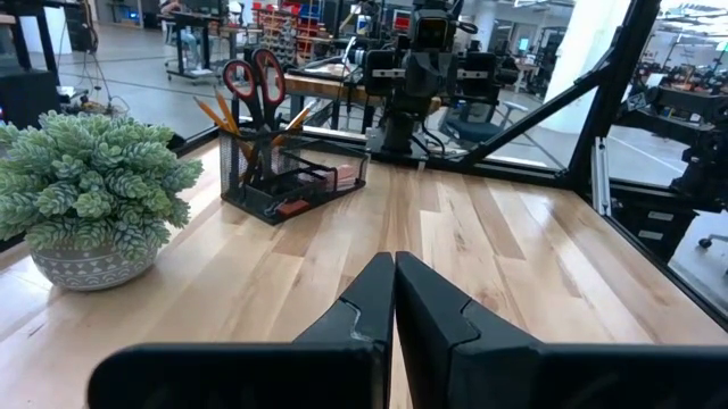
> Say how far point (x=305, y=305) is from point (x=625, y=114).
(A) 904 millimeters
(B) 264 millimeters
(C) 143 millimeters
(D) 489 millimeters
A
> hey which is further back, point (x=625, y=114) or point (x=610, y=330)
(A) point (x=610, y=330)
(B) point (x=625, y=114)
B
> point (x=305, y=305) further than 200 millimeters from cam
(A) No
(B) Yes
B
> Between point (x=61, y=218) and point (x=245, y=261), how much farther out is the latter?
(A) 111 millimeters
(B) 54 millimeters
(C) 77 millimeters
A
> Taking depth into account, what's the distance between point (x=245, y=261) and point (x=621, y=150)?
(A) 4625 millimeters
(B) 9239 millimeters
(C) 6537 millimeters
A
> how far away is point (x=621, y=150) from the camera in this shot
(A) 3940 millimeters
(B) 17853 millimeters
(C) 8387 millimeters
A
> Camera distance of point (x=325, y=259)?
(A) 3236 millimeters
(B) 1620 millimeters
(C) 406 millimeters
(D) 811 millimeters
C
